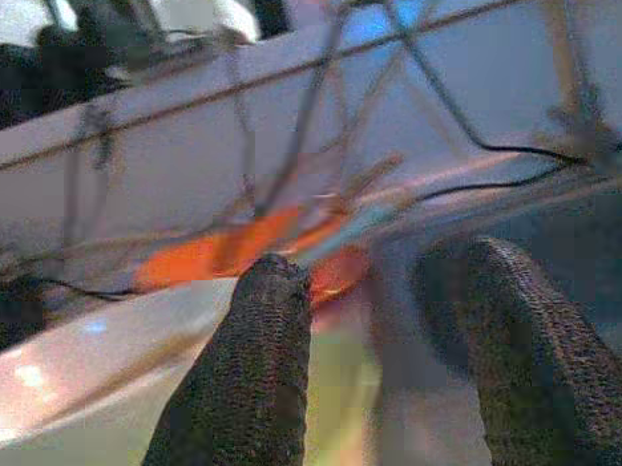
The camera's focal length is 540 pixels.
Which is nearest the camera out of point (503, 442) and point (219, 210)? For point (503, 442) versus point (219, 210), closer to the camera is point (503, 442).
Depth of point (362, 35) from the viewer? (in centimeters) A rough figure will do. Along the camera's viewing axis, point (362, 35) is 57 cm out.
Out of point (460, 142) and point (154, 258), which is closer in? Of point (460, 142) and point (154, 258), the lower depth value goes to point (154, 258).
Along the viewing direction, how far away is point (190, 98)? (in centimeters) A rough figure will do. The range from the camera to point (190, 98) is 61 cm.
